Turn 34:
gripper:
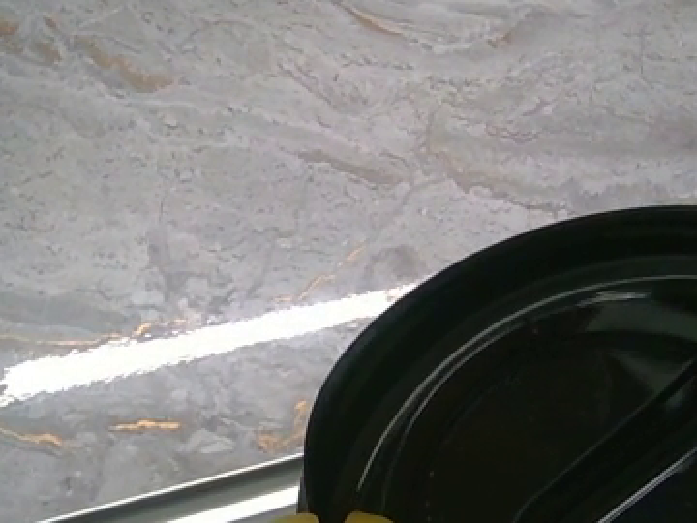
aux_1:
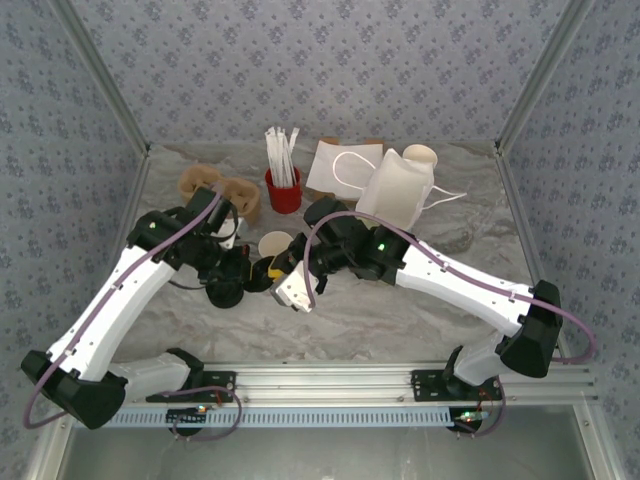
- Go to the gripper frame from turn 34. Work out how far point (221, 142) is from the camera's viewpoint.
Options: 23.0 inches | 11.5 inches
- 11.5 inches
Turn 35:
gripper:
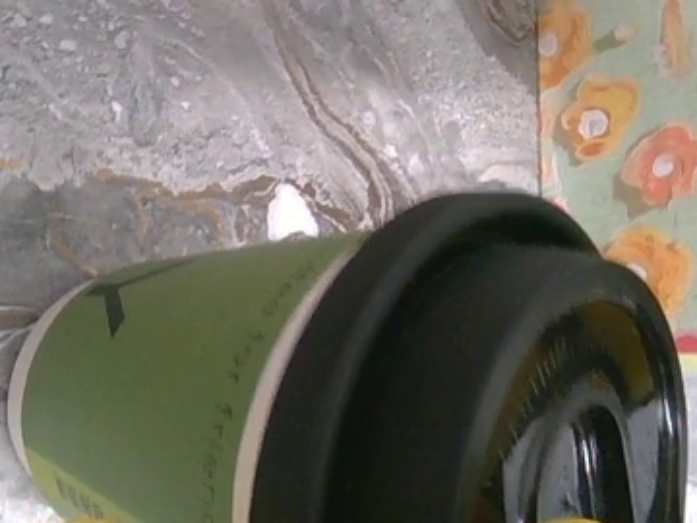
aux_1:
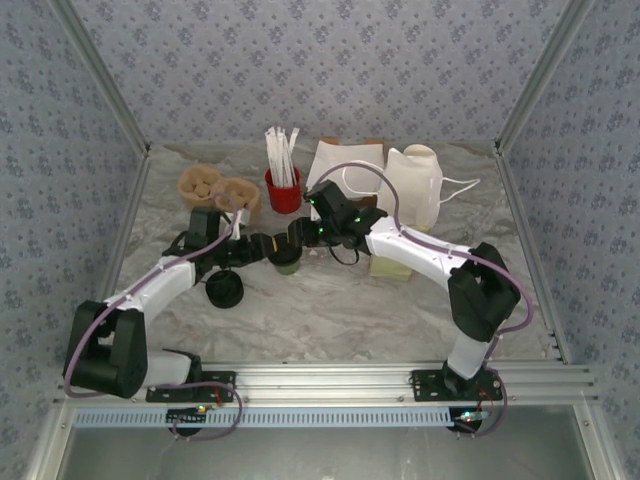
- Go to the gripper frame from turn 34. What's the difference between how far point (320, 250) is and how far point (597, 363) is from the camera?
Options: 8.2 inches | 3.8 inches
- 8.2 inches
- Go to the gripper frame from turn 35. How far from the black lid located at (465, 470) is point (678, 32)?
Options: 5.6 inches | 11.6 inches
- 11.6 inches
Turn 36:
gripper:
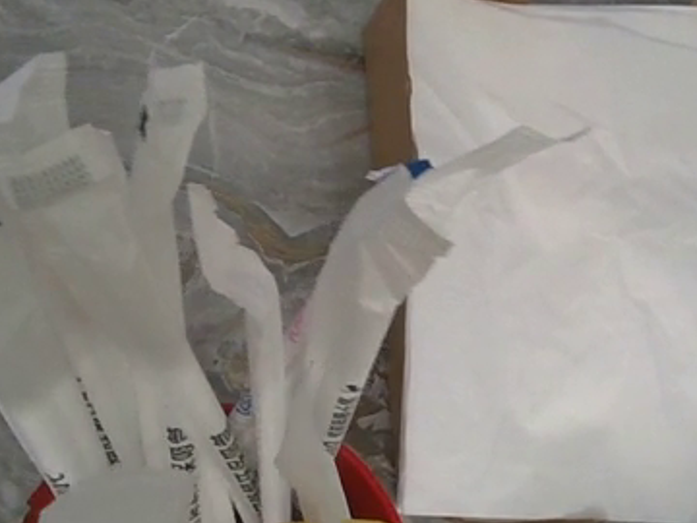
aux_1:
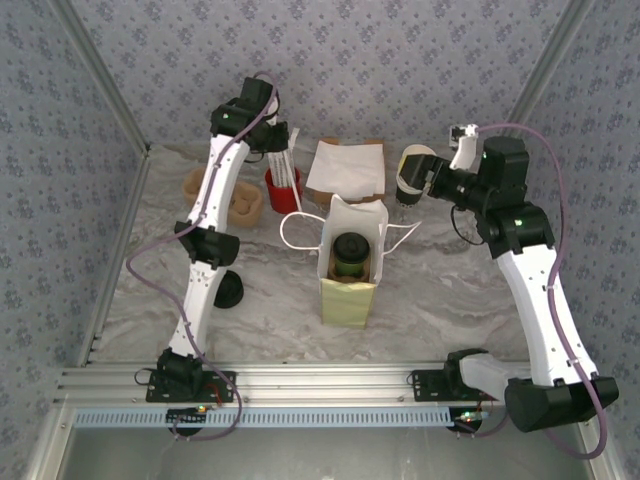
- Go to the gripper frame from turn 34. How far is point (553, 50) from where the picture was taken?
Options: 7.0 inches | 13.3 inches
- 13.3 inches
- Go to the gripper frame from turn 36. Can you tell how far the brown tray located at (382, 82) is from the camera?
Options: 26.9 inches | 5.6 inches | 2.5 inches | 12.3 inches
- 12.3 inches
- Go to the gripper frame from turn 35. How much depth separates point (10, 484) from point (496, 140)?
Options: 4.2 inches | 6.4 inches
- 6.4 inches
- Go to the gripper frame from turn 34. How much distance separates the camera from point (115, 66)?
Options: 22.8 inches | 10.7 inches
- 10.7 inches
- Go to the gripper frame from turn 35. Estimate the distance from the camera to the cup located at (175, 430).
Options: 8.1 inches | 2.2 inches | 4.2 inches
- 4.2 inches
